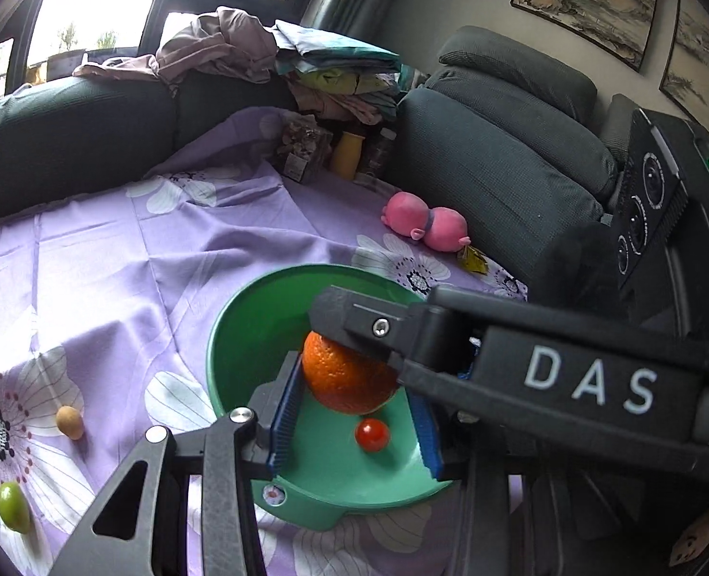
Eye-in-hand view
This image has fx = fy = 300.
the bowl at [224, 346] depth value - 179 mm
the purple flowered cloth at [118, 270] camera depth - 250 mm
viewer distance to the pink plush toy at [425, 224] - 542 mm
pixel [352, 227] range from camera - 507 mm
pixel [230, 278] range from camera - 307 mm
